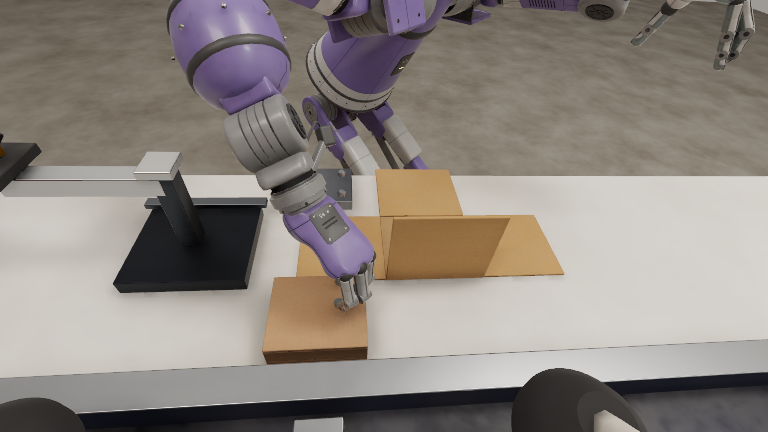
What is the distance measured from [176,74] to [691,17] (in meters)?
6.36

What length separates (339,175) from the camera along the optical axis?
0.70m

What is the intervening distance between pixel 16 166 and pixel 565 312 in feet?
2.53

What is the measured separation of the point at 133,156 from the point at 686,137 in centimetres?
357.6

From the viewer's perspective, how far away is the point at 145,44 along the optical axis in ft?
9.96

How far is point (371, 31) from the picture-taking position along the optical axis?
0.67 m

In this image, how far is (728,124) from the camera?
270.5 centimetres

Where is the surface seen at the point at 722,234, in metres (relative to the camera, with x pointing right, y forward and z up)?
(0.657, 0.692, -0.036)

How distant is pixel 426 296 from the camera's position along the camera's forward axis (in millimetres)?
549

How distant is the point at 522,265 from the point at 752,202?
0.60 metres

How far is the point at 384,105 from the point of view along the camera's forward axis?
1.22 m

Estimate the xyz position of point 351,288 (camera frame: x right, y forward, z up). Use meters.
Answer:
(-0.038, 0.413, -0.084)

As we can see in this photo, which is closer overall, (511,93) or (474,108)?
(474,108)

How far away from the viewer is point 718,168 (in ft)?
7.45

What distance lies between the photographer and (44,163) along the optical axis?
1.88m

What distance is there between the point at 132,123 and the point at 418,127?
1.79 m

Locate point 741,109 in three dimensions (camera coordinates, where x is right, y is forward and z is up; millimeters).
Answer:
(2916, 2906, 869)

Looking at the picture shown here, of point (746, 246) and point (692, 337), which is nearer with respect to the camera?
point (692, 337)

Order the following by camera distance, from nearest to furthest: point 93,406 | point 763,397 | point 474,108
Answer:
point 93,406, point 763,397, point 474,108

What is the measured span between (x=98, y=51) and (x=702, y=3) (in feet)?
25.93

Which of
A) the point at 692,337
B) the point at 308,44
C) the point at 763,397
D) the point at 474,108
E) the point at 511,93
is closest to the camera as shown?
the point at 763,397

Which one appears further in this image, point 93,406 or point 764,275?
point 764,275

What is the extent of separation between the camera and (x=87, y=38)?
119.84 inches
